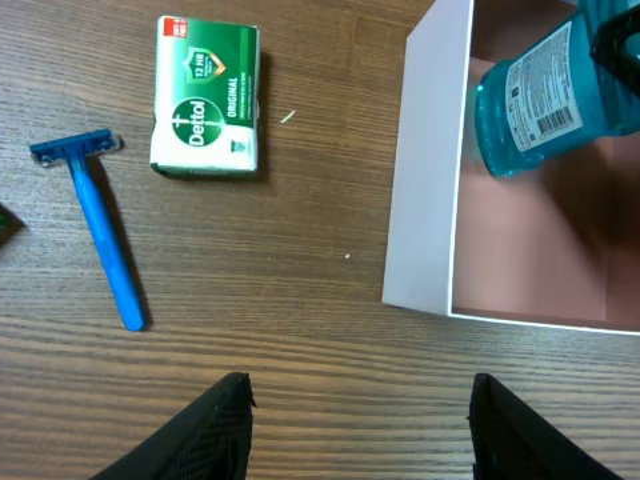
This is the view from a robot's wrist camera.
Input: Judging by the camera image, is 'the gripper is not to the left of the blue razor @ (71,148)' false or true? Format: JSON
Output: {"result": "true"}
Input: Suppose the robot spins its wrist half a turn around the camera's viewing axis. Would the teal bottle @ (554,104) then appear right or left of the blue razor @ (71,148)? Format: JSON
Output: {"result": "left"}
